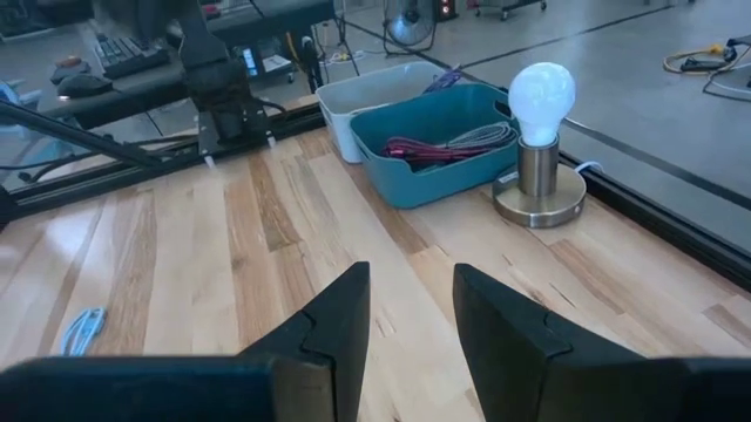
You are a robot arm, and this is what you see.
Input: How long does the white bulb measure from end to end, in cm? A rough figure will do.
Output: around 8 centimeters
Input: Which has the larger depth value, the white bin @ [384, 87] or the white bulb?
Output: the white bin
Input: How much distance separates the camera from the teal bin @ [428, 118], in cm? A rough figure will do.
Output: around 54 centimeters
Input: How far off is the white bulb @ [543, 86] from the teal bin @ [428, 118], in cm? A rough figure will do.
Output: around 21 centimeters
